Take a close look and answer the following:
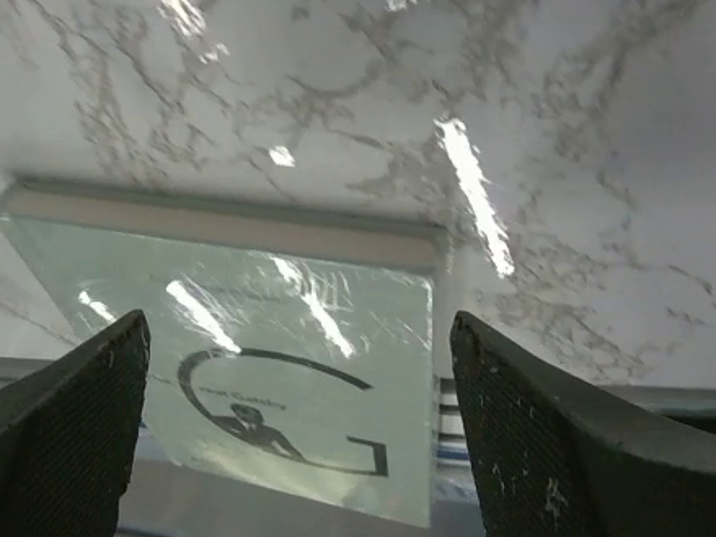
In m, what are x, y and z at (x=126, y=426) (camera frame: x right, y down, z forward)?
(-0.047, 0.032, 0.127)

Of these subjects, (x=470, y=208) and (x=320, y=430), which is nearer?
(x=470, y=208)

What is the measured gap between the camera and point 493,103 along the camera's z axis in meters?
0.14

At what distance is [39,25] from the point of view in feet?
0.50

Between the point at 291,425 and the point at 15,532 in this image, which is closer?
the point at 15,532

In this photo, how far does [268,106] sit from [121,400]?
0.264 feet

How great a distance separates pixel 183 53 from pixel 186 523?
1.950 feet

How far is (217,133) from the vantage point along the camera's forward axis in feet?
0.57

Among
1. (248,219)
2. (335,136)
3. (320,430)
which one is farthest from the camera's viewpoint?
(320,430)

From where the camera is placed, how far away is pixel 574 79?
0.445ft

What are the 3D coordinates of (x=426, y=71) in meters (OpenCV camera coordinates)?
(0.015, -0.044, 0.141)

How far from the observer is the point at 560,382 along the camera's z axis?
0.10 meters

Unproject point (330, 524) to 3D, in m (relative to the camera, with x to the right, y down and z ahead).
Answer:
(-0.022, 0.194, 0.492)

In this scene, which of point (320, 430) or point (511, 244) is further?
point (320, 430)

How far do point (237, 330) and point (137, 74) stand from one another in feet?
0.32

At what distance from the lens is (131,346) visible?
131mm

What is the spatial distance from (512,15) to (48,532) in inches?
4.78

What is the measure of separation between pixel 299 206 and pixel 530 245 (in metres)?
0.07

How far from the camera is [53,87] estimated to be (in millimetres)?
171

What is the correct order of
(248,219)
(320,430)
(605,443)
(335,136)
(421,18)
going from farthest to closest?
(320,430)
(248,219)
(335,136)
(421,18)
(605,443)

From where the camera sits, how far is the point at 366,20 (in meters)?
0.13

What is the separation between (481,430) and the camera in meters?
0.13

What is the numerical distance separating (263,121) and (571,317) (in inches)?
4.51
